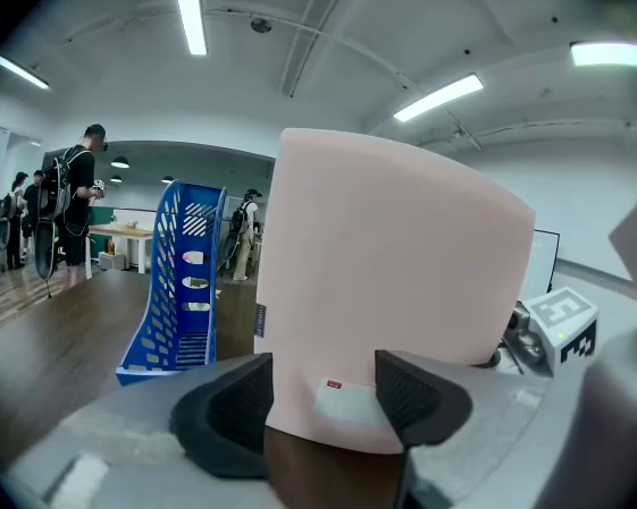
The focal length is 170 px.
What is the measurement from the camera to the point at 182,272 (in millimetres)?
266

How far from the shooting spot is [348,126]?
2809 mm

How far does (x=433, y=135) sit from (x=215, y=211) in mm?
3583

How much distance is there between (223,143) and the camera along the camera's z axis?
2245 mm

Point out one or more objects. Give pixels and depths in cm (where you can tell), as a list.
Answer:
- folder (392, 268)
- file holder (176, 285): 25.8 cm

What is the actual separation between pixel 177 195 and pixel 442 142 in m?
3.483

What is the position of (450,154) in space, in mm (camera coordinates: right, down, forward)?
(2312, -1827, 2371)

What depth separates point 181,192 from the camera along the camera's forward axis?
237 millimetres

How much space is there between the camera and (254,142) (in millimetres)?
2400

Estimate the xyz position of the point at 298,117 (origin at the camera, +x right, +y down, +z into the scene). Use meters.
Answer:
(-0.357, -2.363, 2.523)

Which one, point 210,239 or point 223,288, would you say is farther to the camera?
point 223,288

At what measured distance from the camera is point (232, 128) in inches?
88.24

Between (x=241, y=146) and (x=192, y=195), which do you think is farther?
(x=241, y=146)

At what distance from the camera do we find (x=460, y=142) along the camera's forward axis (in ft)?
6.554

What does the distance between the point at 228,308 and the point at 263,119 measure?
3.106 m

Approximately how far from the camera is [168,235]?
8.85 inches

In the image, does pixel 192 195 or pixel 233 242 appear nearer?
pixel 192 195

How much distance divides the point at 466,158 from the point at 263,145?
10.824 ft
